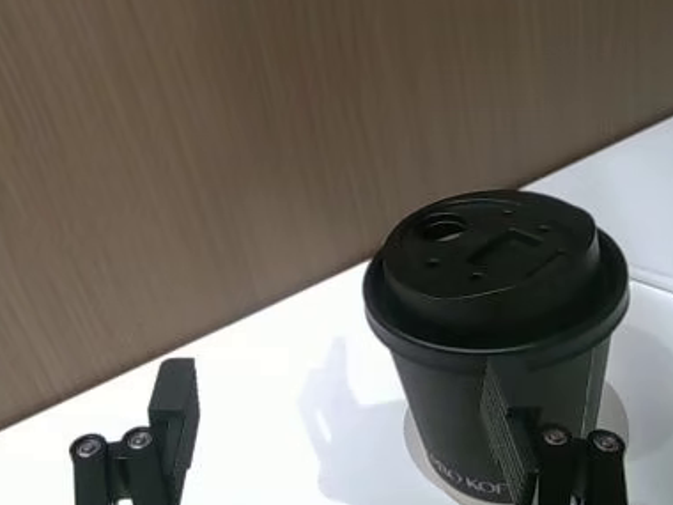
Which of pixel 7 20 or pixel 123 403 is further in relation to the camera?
pixel 123 403

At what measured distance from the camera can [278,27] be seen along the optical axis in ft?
1.17

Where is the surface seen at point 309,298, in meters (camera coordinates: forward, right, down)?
(0.420, -0.017, 0.027)

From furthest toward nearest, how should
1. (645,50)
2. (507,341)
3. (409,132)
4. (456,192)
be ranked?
(645,50) → (456,192) → (409,132) → (507,341)

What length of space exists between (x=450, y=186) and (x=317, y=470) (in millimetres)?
220

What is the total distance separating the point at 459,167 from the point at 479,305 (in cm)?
26.0

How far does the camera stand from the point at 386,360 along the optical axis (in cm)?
35.8

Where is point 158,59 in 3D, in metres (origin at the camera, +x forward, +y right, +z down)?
(0.333, -0.087, -0.094)

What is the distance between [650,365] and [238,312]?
222 millimetres

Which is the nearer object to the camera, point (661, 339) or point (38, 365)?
point (661, 339)

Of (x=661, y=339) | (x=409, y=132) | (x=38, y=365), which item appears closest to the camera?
(x=661, y=339)

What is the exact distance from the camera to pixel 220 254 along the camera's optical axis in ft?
1.29

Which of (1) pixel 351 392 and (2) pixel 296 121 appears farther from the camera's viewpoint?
(2) pixel 296 121

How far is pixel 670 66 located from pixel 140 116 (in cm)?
38.7

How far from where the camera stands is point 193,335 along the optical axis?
0.40 metres

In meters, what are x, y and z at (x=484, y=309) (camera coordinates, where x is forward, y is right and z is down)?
(0.205, 0.043, 0.016)

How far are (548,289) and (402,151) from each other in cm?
23.2

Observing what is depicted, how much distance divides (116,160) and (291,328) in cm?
13.4

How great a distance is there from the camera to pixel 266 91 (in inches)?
14.46

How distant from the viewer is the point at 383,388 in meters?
0.34

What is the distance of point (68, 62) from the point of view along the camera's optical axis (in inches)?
12.37

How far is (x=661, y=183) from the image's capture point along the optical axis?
17.25 inches

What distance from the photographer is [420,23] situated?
396mm
